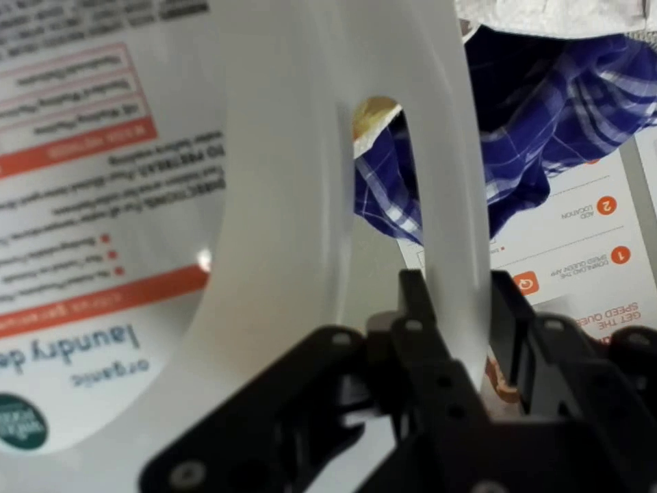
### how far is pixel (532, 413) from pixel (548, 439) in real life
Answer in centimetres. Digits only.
3.4

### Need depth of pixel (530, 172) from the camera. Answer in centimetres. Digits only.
35.3

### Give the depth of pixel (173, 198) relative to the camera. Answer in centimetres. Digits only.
13.9

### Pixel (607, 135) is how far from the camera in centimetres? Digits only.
32.4

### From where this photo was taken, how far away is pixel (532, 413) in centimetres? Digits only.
12.0

